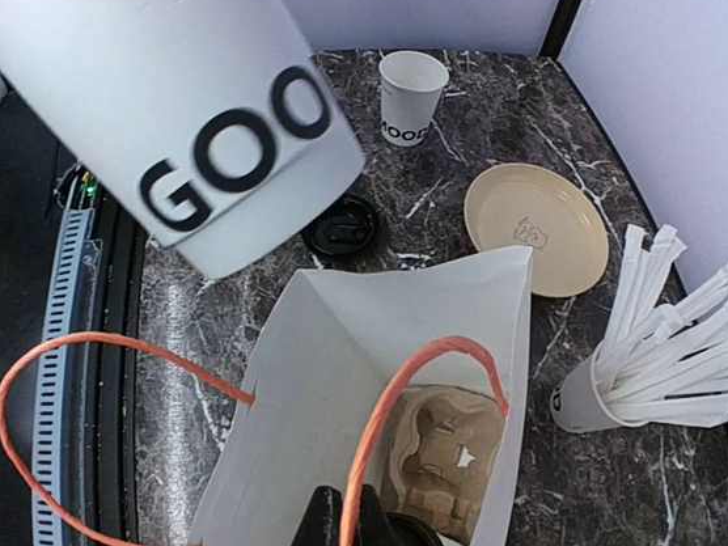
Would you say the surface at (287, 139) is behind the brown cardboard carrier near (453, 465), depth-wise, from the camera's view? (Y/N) N
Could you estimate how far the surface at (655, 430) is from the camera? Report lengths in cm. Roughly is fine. ~44 centimeters
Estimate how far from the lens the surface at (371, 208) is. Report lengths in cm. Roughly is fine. ~51 centimeters
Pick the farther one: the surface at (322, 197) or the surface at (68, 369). the surface at (68, 369)
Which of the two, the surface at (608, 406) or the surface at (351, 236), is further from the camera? the surface at (351, 236)
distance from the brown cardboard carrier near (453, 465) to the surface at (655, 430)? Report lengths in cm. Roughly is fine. ~26 centimeters
